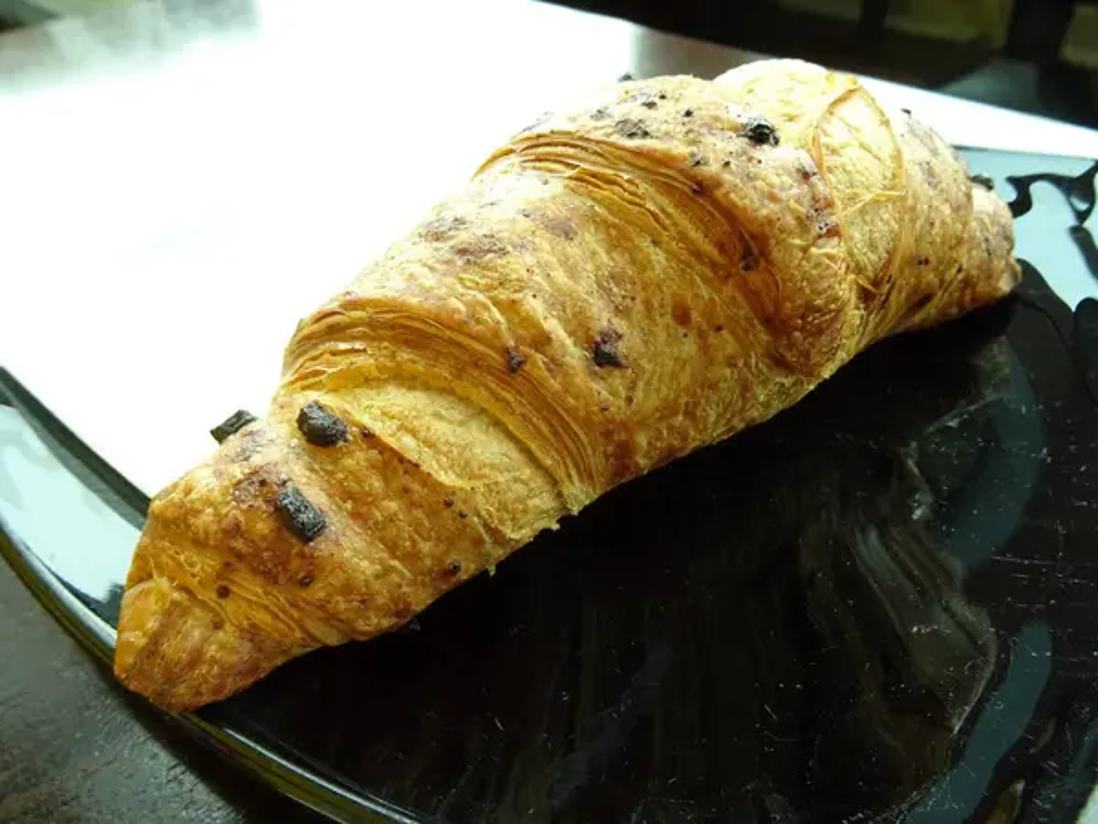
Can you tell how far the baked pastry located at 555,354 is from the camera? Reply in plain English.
Roughly 23.8 centimeters.
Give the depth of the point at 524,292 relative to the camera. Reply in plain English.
Approximately 23.8 centimeters.
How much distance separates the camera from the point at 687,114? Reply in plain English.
I'd estimate 25.4 centimeters.
